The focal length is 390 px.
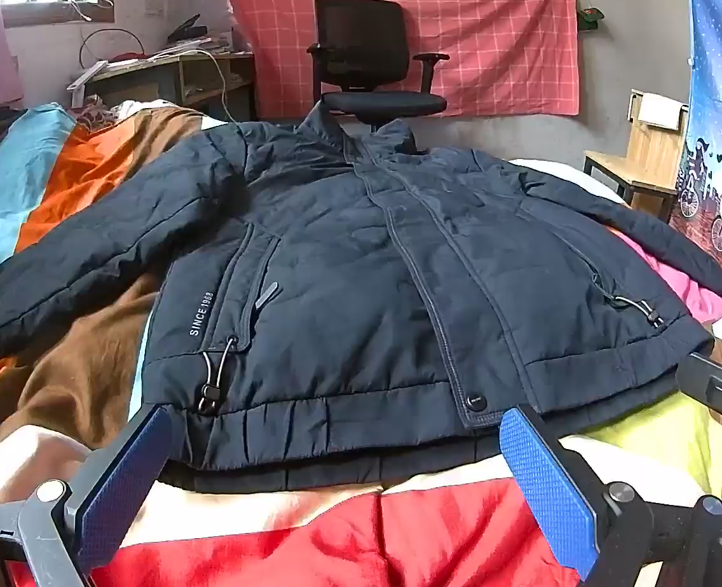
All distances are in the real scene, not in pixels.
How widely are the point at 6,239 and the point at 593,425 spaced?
0.658 m

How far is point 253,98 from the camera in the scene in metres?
1.770

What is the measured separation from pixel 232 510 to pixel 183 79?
1.068 meters

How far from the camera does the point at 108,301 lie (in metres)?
0.325

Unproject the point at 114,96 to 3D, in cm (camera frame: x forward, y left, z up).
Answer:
(82.0, 67.4, 55.1)

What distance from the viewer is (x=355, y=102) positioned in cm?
138.8

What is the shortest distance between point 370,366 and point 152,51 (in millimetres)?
1714

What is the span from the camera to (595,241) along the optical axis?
396 millimetres

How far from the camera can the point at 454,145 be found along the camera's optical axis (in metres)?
2.022

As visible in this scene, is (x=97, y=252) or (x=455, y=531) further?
(x=97, y=252)

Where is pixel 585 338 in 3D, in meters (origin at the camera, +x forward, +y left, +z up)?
(0.273, -0.179, -0.035)

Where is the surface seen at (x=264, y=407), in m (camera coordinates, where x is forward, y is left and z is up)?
(0.224, 0.058, -0.069)

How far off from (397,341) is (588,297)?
7.18 inches

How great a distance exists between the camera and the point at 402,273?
1.067ft

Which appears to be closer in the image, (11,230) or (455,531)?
(455,531)

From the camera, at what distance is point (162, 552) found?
0.163m

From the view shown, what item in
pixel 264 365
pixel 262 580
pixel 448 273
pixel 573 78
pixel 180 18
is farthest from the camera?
pixel 573 78

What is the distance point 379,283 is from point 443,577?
20.9cm

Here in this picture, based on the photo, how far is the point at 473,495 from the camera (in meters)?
0.202

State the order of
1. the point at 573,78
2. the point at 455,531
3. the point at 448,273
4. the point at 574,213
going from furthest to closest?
the point at 573,78 → the point at 574,213 → the point at 448,273 → the point at 455,531

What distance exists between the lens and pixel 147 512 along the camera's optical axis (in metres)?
0.184

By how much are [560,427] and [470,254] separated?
0.175 m

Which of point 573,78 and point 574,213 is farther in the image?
point 573,78
